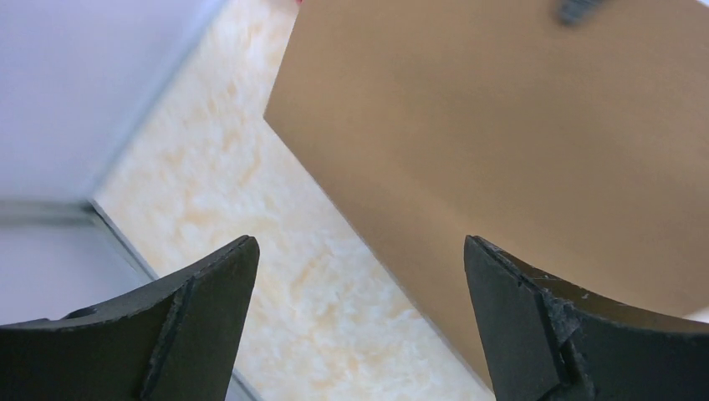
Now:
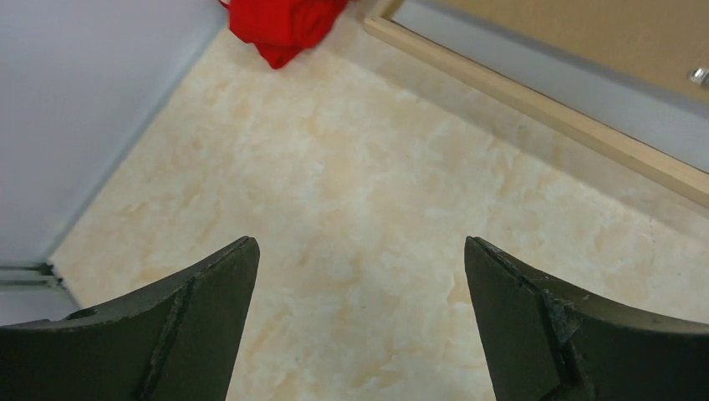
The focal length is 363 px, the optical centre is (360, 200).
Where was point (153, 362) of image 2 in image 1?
on the gripper
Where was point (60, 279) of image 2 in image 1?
[104, 217]
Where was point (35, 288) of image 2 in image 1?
[80, 226]
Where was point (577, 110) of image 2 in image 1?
hidden
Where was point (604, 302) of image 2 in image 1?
on the gripper
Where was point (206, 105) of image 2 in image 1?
[239, 49]
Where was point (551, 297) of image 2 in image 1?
on the gripper
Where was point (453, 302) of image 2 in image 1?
hidden
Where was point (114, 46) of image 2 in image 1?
out of view
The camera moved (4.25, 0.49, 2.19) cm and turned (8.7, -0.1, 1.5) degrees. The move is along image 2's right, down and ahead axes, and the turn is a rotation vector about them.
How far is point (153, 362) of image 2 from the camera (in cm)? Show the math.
In image 1: it moves with the camera, so can't triangulate
Estimated depth ≈ 7.6 cm
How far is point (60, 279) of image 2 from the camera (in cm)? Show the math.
In image 1: (104, 217)
Lens distortion: small
Corrected for the turn = (104, 217) rotated by (-8.7, 0.1, -1.5) degrees = (101, 280)
Disparity in x = 101 − 60 = 41 px
Pixels from centre = 101 − 360 = -259 px
Depth = (focal length × move right − pixels from centre × move ahead) / disparity = (363 × 4.25 − (-259) × 2.19) / 41 = (1542.75 − (-567.21)) / 41 = 2109.96 / 41 = 51.5 cm
